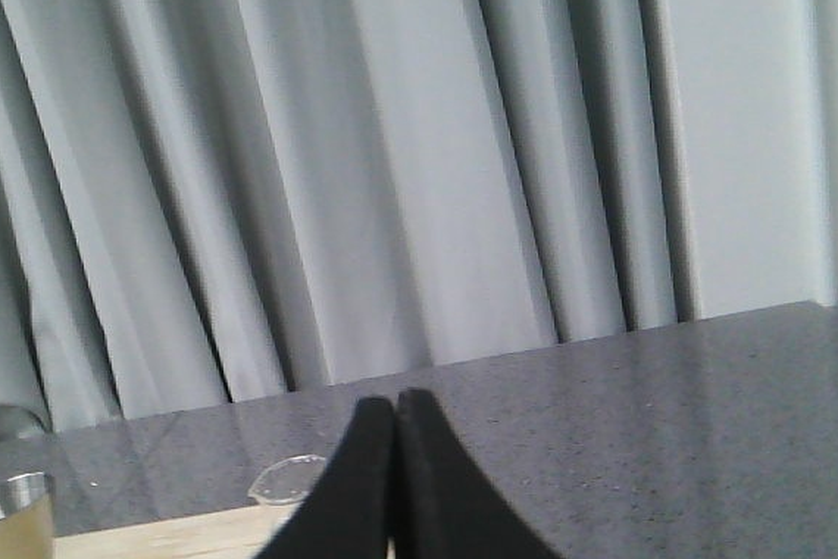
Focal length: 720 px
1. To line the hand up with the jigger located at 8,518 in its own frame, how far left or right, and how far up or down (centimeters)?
Left: 19.8 centimeters, down: 18.8 centimeters
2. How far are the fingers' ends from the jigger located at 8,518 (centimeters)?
Approximately 34.1 centimeters
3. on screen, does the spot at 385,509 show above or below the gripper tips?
Below
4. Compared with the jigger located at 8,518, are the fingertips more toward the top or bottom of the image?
Top
